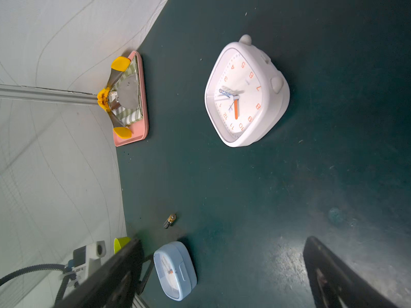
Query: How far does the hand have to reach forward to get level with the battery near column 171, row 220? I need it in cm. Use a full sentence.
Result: The approach depth from the fingertips to the battery near column 171, row 220 is about 21.4 cm.
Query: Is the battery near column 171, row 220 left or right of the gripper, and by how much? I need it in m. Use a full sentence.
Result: The off-center distance of the battery near column 171, row 220 from the gripper centerline is 0.108 m to the left.
